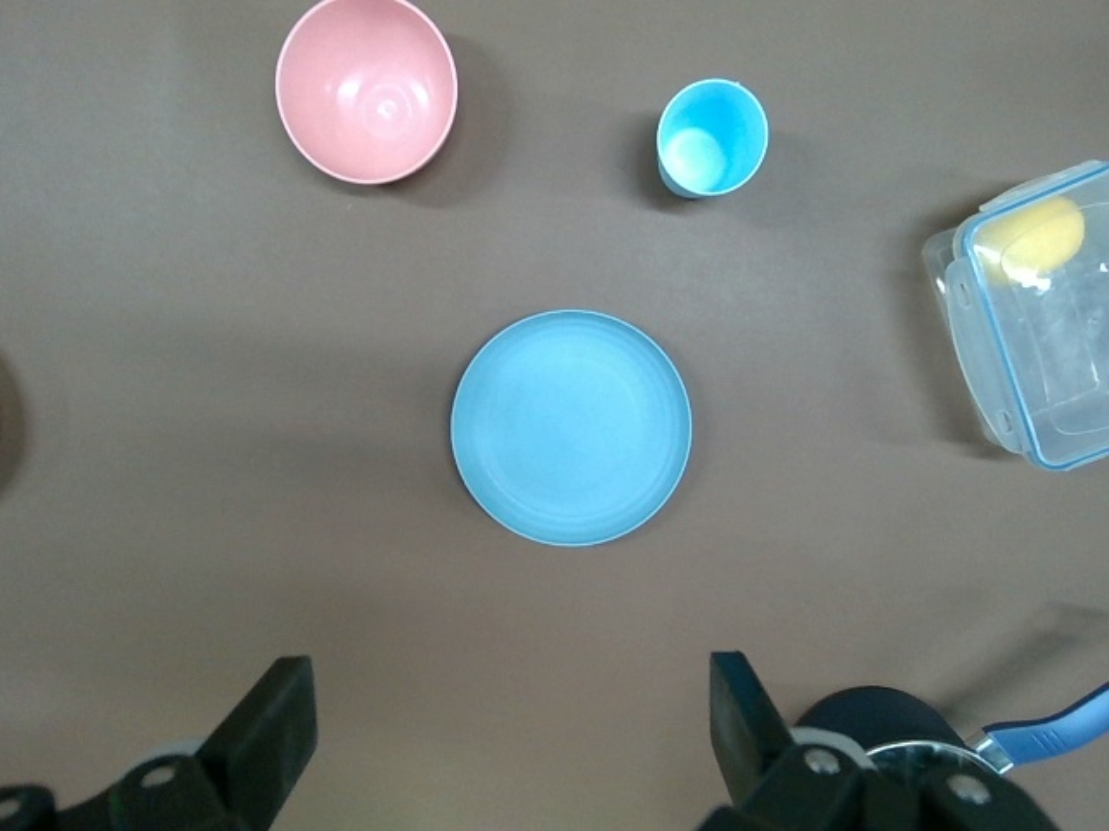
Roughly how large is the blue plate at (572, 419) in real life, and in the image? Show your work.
True size ≈ 20.0 cm
Opposite edges: (451, 427), (690, 427)
Size in the image = 690 − 451 = 239 px
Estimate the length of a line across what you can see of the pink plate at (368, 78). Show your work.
True size ≈ 13.0 cm
Opposite edges: (276, 91), (456, 91)
Size in the image = 456 − 276 = 180 px
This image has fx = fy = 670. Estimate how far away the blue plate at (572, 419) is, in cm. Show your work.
Depth = focal length × true size / size in the image = 670 × 20.0 / 239 = 56.1 cm
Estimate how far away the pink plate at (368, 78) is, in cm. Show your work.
Depth = focal length × true size / size in the image = 670 × 13.0 / 180 = 48.4 cm
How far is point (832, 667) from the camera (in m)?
0.60
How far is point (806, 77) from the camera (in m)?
0.52
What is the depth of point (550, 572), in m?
0.59
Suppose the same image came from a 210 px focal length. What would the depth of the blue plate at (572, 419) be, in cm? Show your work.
Depth = focal length × true size / size in the image = 210 × 20.0 / 239 = 17.6 cm
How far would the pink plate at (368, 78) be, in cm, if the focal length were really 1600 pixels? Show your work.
Depth = focal length × true size / size in the image = 1600 × 13.0 / 180 = 115.6 cm
